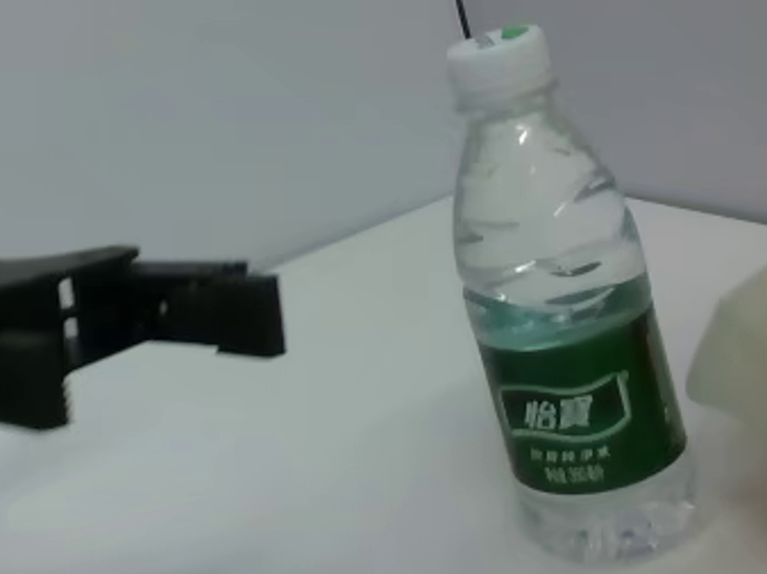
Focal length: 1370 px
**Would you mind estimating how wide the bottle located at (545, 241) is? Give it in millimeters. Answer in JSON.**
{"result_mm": 57}

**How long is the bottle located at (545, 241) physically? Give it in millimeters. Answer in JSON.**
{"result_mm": 180}

